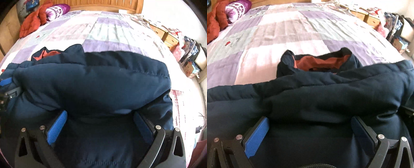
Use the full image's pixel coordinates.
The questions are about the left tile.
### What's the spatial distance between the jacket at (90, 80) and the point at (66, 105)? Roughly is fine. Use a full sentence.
The 3D distance between the jacket at (90, 80) and the point at (66, 105) comes to 5 centimeters.

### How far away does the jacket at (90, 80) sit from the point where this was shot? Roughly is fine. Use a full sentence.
The jacket at (90, 80) appears at a camera distance of 9 centimeters.

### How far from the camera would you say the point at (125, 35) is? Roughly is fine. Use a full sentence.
The distance from the camera to the point at (125, 35) is 37 centimeters.

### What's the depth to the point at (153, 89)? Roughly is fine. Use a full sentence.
The depth of the point at (153, 89) is 9 centimeters.

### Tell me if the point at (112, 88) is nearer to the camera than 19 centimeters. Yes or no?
yes

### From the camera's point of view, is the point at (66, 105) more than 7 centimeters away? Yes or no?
yes

